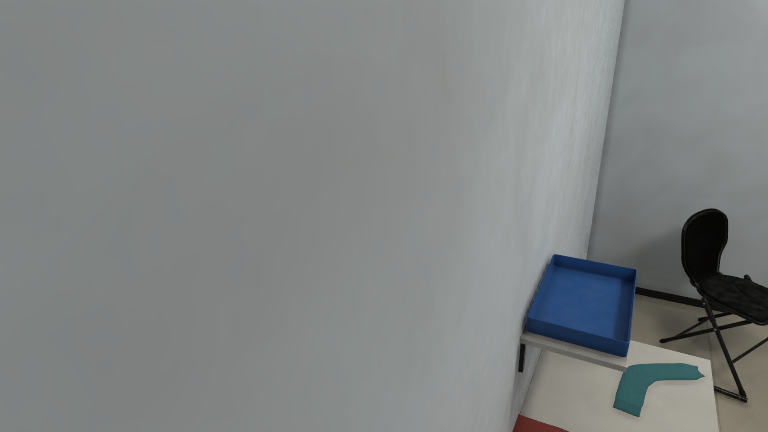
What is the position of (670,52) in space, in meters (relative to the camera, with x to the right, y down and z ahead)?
(1.674, -0.956, 2.682)

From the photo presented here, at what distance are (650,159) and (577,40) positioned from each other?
2.001m

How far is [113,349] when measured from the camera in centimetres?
21.5

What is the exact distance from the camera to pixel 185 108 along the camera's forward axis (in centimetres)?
22.8

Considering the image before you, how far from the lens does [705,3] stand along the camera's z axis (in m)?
2.521

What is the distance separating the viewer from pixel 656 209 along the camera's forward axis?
3051mm

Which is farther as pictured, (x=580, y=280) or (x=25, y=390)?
(x=580, y=280)

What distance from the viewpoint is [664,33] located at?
8.729 ft

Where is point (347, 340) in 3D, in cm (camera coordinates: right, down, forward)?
(-3.3, 11.1, 41.0)

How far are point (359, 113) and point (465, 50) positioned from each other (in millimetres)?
248

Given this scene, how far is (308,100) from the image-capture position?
31.0 centimetres

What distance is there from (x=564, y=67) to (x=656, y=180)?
2.211m

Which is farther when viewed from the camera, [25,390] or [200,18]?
[200,18]

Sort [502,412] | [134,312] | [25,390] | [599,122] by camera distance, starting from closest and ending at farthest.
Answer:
1. [25,390]
2. [134,312]
3. [502,412]
4. [599,122]

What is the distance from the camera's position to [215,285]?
26.4 centimetres

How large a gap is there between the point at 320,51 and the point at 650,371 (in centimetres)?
175.8

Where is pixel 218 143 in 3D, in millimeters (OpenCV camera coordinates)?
(-90, -39, 249)

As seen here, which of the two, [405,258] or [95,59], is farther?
[405,258]

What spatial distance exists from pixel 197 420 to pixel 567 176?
1.576 metres

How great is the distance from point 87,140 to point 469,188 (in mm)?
523

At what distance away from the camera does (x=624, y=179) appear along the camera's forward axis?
3.075 metres

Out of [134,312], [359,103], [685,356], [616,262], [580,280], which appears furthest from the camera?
[616,262]

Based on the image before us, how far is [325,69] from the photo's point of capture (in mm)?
321
